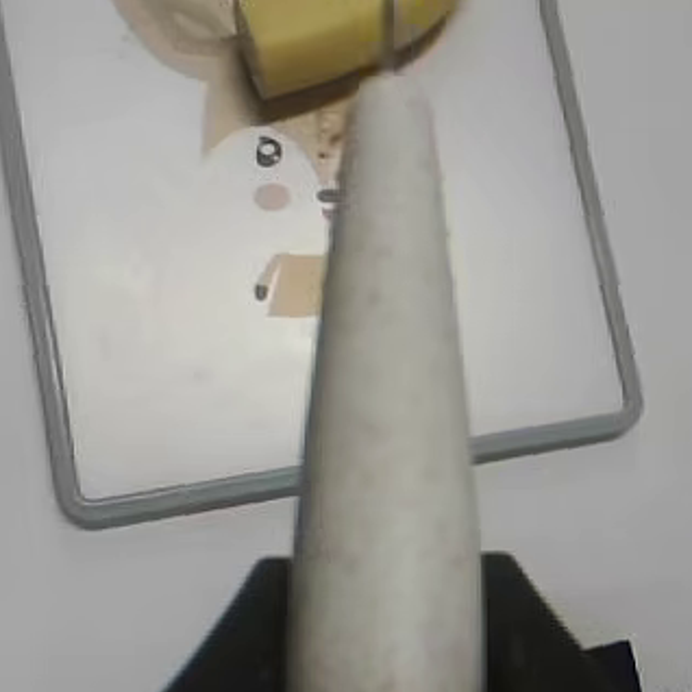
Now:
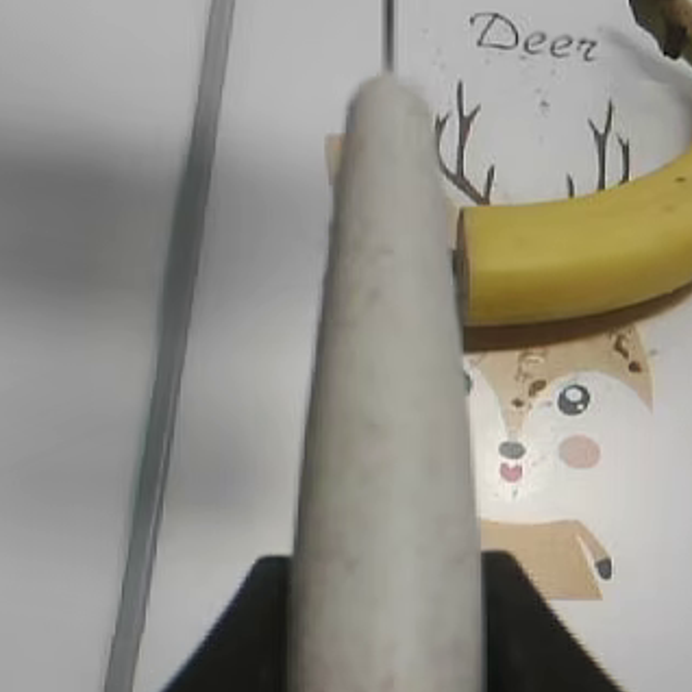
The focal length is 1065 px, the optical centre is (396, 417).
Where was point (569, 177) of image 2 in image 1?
out of view
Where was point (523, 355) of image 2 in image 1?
[318, 115]
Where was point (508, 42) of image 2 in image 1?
out of view
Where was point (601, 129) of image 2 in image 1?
out of view
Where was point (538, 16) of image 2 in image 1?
out of view
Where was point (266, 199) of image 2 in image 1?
[57, 23]
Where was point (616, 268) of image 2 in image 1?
[374, 22]
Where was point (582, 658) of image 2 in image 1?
on the gripper
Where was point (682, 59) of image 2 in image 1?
out of view
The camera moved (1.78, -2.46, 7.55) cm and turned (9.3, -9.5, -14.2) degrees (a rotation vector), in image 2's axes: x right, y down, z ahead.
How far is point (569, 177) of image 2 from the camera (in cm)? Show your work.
Match in image 1: out of view, so can't triangulate
Depth: about 37.3 cm
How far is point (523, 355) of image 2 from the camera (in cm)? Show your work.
Match in image 1: (318, 115)
Lens distortion: small
Corrected for the turn = (318, 115) rotated by (-9.3, 9.5, 14.2) degrees = (547, 304)
Disparity in y = 304 - 355 = -51 px
Pixels from centre = 304 - 417 = -113 px
Depth = (focal length * move down - pixels from centre * move ahead) / disparity = (1065 * (-2.46) - (-113) * 7.55) / (-51) = (-2619.9 - (-853.15)) / (-51) = -1766.75 / (-51) = 34.6 cm
